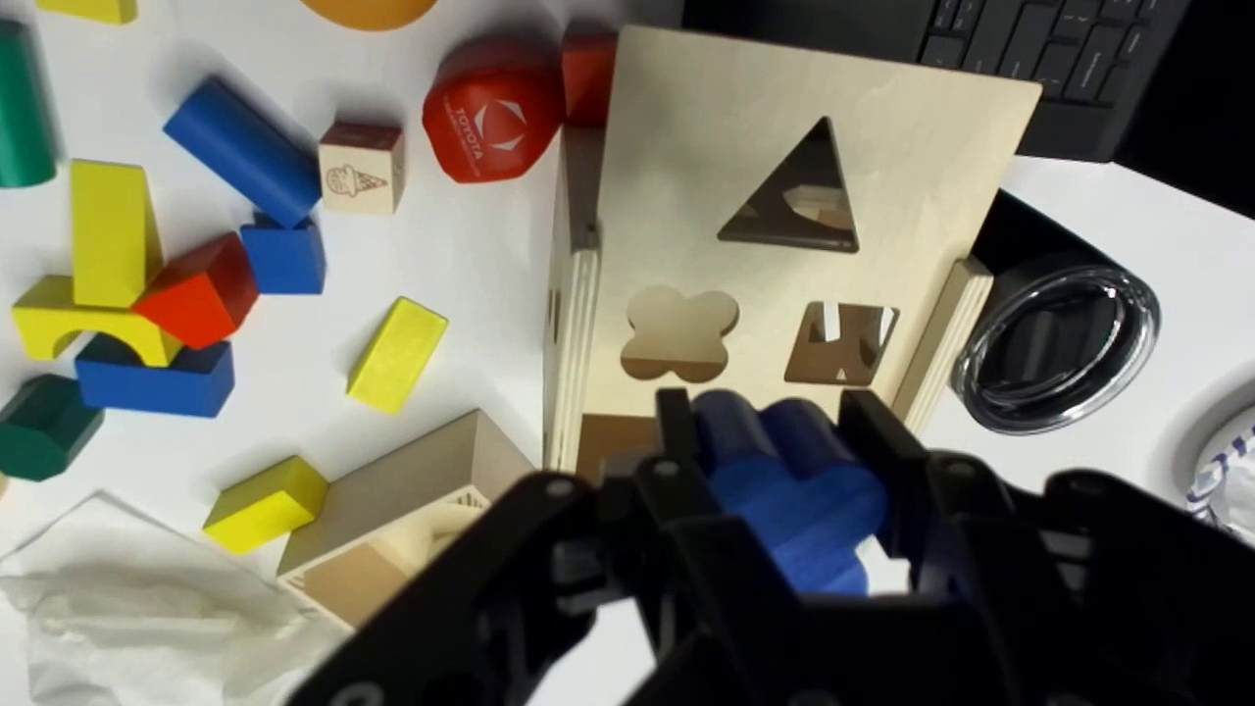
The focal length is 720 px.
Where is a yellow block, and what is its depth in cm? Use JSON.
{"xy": [113, 234], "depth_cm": 32.4}
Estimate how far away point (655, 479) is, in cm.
12.3
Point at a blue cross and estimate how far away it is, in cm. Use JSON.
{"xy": [800, 504], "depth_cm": 13.6}
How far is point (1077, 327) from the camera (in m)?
0.255
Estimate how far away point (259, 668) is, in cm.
44.7
